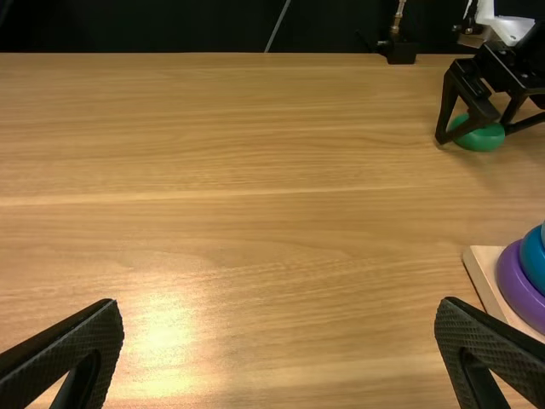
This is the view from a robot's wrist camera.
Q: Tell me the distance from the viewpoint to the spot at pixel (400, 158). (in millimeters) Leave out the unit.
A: 360
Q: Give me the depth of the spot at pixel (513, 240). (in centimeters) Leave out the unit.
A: 28
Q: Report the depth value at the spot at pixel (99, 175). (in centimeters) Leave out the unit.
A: 32
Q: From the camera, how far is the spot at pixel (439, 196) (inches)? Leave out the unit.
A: 12
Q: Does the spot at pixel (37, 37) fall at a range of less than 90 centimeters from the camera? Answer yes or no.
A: yes
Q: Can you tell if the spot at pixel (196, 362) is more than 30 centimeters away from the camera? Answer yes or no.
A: no
